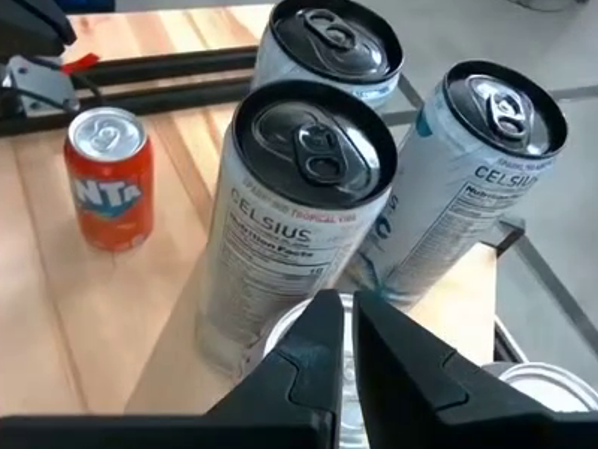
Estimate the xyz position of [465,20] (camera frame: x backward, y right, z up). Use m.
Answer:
(-2.494, 0.863, 1.055)

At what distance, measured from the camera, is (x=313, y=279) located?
17.1 cm

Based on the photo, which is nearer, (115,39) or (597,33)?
(115,39)

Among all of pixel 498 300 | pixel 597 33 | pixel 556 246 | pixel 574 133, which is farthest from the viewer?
pixel 597 33

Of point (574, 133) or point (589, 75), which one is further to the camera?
point (589, 75)

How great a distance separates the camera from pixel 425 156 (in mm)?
194

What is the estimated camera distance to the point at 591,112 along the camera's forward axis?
227.5cm

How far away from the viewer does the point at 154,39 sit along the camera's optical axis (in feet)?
2.035

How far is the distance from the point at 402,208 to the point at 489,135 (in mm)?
52

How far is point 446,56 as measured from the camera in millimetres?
2258

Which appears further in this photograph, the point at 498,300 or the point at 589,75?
the point at 589,75

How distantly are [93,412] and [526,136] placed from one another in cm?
34.6

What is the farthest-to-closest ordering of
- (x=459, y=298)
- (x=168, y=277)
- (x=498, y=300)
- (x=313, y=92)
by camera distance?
(x=498, y=300) > (x=168, y=277) > (x=459, y=298) > (x=313, y=92)

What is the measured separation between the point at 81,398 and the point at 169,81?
1.206ft

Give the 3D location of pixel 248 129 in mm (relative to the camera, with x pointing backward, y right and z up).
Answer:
(-151, -15, 29)

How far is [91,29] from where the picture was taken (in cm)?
60.4

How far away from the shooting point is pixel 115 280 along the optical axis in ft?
1.395

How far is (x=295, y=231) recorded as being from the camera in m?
0.147

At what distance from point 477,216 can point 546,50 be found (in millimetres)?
2774

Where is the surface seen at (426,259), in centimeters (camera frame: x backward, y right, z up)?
(-23.0, 6.1, -1.7)

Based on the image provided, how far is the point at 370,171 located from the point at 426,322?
0.597ft

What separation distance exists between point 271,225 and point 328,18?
0.312 feet

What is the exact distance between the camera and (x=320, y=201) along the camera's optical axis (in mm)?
143
